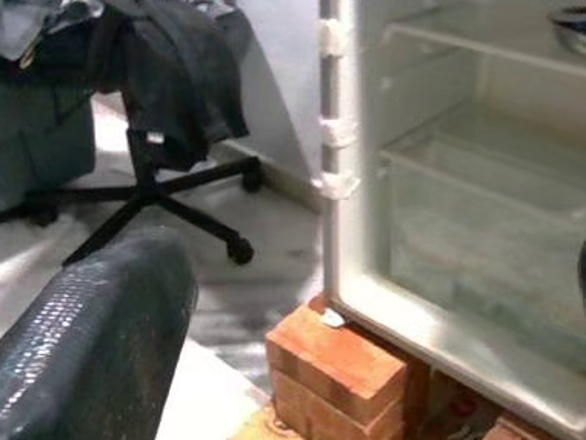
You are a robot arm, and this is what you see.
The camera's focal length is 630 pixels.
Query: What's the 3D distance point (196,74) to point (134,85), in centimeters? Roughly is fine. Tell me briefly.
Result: Just about 10 centimetres.
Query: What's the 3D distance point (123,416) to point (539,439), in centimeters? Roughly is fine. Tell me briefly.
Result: Just about 78 centimetres.
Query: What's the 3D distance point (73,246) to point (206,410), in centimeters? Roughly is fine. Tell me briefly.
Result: Just about 58 centimetres.
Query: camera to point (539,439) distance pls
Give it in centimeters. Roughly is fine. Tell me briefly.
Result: Roughly 74 centimetres.
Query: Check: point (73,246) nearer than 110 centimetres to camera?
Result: no
